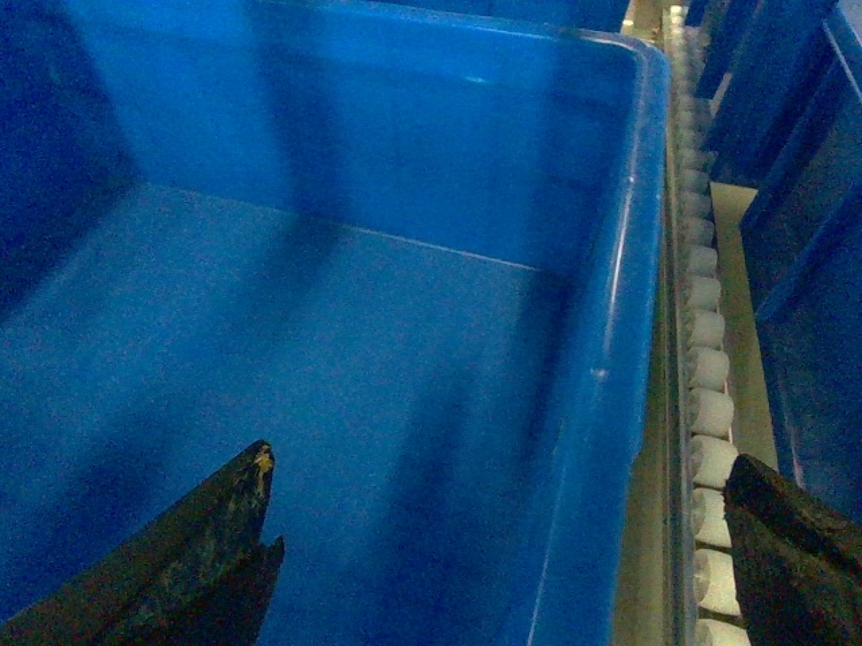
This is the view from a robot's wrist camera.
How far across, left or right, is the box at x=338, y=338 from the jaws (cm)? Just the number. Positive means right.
-7.7
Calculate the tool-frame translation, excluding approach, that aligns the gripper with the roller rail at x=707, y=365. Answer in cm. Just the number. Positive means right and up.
[+16.7, -12.9]
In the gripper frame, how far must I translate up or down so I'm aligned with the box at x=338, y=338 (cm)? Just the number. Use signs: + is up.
-10.4
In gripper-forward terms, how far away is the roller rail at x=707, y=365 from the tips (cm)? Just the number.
22.7
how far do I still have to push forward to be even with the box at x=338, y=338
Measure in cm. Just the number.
21.7
